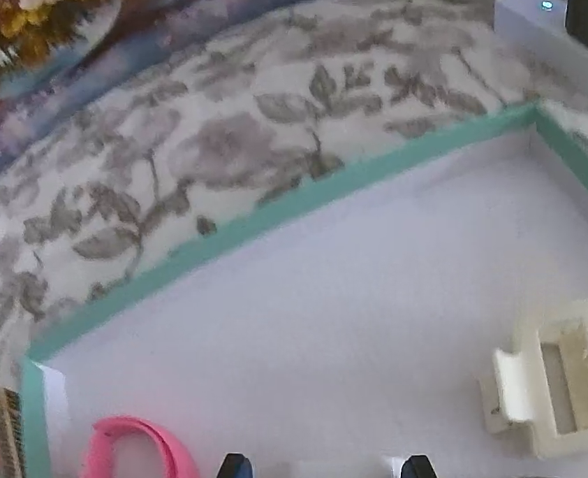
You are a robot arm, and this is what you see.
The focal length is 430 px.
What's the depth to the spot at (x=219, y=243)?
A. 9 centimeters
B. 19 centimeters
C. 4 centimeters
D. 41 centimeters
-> B
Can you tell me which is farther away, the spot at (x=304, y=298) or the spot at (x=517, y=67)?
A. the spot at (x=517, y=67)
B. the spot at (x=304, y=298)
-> A
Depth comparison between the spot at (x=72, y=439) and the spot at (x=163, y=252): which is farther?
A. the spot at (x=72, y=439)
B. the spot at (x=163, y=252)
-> B
